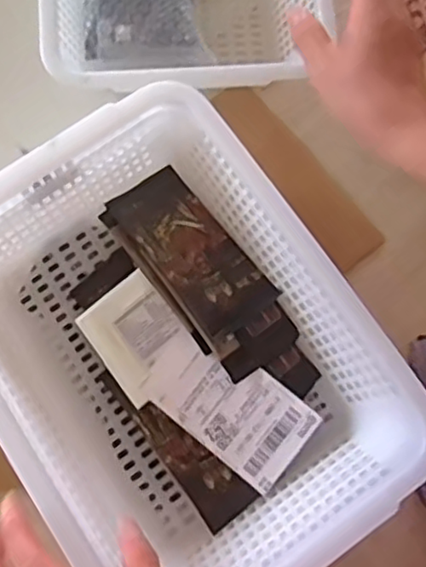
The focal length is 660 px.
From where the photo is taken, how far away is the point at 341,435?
0.57 m

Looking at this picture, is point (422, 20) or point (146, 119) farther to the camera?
point (422, 20)

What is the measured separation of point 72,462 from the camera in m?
0.51

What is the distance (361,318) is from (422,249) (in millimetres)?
217

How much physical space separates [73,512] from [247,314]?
0.20 m

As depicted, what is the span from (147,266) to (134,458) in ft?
0.52

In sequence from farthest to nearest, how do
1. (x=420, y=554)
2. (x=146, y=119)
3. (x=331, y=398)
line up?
(x=420, y=554) → (x=331, y=398) → (x=146, y=119)

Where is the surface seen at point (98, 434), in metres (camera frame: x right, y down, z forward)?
(-0.097, 0.125, 0.563)

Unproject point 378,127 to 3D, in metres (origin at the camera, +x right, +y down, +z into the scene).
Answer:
(0.111, -0.105, 0.443)

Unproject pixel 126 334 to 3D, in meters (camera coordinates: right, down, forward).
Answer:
(-0.073, 0.041, 0.555)

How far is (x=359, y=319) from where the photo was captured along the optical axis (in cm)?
49.5

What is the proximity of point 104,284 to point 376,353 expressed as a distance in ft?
0.76

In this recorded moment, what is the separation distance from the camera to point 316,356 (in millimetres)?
569

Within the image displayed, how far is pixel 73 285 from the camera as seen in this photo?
1.905 ft

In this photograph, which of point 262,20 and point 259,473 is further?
point 262,20

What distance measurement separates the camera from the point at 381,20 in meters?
0.44

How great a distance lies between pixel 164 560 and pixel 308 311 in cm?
22.4

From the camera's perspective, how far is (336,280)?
1.629 feet

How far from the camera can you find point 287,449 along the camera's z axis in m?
0.55

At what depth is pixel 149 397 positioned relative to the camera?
21.57 inches

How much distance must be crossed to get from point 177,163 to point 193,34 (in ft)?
0.47

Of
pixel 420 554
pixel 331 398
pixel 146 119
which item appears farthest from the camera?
pixel 420 554

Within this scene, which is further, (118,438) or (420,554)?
(420,554)
